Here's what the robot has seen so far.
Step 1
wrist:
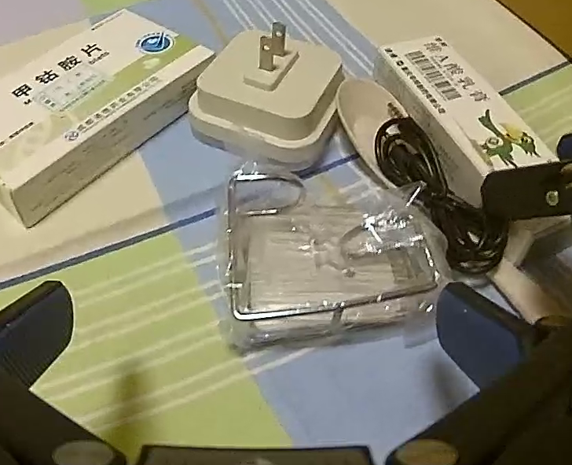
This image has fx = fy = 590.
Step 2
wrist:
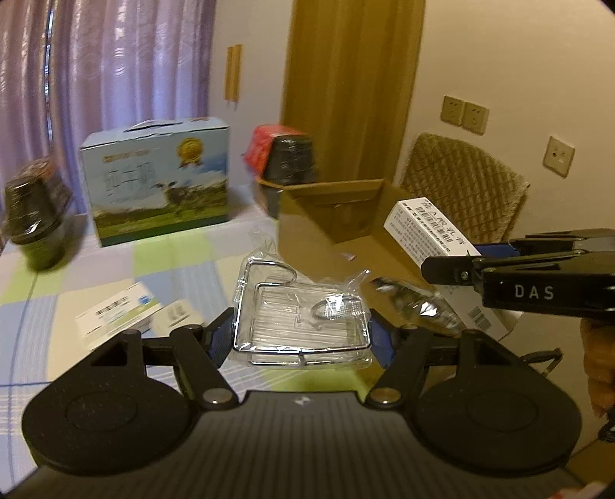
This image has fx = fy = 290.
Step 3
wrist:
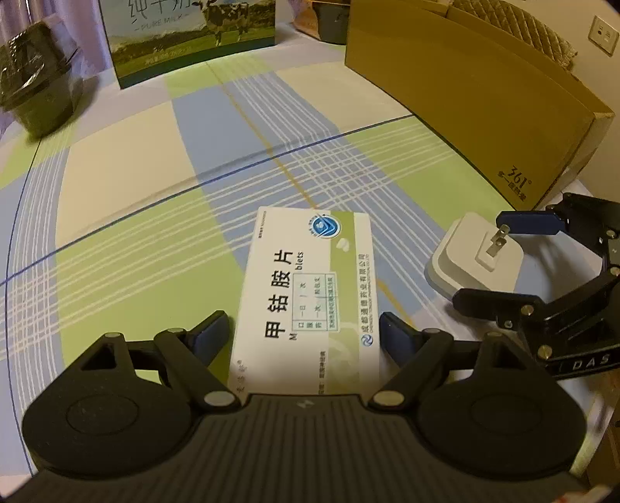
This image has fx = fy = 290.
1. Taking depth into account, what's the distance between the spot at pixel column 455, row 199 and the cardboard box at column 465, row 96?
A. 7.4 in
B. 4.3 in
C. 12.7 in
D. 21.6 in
B
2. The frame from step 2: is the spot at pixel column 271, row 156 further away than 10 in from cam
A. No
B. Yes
B
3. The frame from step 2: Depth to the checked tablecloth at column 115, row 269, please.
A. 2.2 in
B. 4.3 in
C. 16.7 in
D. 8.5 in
C
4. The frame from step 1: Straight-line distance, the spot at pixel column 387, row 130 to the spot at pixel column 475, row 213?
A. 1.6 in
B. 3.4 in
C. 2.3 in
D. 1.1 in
C
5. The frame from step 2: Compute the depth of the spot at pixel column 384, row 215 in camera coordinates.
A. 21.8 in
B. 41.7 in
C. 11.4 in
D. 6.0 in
A
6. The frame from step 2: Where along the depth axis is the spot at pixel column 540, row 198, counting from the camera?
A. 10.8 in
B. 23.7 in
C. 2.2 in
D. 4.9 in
B
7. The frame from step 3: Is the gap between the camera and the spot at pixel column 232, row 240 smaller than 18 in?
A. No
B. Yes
B
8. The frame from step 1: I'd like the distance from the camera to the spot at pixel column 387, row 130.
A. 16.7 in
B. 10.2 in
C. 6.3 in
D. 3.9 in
B
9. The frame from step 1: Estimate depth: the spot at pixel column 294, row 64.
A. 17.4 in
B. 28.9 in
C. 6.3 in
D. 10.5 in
D
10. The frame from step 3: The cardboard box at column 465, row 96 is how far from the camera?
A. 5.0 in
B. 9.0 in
B
